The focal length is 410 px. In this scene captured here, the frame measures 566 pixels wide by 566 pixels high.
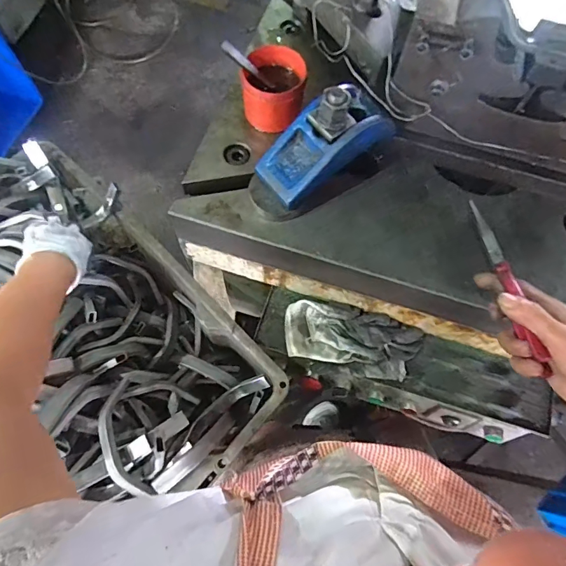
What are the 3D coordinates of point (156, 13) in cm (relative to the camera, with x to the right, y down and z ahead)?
(-54.8, -116.7, 179.3)

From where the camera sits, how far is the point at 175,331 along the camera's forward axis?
2.179 ft

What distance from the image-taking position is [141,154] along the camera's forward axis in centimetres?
156.9

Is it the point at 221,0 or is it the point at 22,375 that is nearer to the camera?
the point at 22,375

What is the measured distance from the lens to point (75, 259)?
1.615 ft

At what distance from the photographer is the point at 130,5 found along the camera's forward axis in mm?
1813

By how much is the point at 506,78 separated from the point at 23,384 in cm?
53.7

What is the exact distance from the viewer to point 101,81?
1.706 metres

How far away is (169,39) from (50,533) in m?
1.983

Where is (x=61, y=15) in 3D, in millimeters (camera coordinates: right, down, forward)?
(-921, -1111, 1723)

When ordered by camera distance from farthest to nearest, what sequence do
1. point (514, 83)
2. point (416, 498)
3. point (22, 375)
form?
point (514, 83) → point (22, 375) → point (416, 498)

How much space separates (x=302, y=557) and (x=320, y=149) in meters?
0.377

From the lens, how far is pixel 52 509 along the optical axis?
20.0 centimetres

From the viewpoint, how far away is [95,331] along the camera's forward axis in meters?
0.586

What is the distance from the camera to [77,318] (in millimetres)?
589

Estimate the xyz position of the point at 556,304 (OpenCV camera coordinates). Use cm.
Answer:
(23.6, 1.9, 35.8)

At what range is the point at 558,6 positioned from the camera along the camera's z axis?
655 millimetres

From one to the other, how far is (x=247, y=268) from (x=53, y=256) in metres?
0.238

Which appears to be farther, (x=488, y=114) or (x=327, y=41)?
(x=327, y=41)

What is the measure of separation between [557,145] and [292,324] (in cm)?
38.8

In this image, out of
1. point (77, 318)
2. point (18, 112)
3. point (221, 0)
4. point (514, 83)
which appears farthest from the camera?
point (221, 0)

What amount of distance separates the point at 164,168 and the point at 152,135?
0.117 meters

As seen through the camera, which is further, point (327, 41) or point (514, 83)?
point (327, 41)
